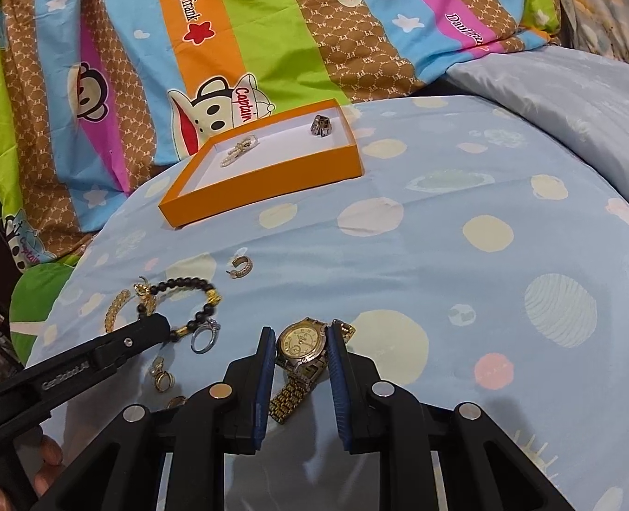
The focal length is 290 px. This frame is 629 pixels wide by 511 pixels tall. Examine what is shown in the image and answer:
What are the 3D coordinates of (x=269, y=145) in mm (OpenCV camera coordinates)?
(-61, -154, 379)

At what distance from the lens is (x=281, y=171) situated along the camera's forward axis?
24.6cm

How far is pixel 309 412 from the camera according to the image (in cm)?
12.0

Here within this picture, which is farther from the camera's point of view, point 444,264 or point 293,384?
point 444,264

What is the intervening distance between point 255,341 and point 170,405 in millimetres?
68

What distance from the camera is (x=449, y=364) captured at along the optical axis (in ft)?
0.381

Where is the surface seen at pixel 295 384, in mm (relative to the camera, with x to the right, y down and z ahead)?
(-8, 60, 124)

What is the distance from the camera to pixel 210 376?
148mm

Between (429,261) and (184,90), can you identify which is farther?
(184,90)

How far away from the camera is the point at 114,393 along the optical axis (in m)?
0.155

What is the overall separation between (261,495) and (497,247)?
18.6 centimetres

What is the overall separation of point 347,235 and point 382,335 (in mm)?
81

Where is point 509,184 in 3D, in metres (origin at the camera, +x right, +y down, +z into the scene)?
(0.156, -0.057, 0.187)

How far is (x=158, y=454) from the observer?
0.057 metres

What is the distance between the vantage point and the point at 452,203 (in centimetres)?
19.0

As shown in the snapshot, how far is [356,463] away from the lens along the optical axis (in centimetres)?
9.7

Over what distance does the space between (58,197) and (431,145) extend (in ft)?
2.466

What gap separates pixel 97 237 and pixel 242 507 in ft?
1.495

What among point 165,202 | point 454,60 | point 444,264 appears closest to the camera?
point 444,264

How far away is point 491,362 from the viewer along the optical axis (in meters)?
0.108

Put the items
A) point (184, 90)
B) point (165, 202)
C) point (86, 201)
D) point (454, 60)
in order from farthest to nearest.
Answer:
point (86, 201) → point (184, 90) → point (454, 60) → point (165, 202)

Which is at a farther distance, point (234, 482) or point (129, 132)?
point (129, 132)

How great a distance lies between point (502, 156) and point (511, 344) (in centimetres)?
19.1
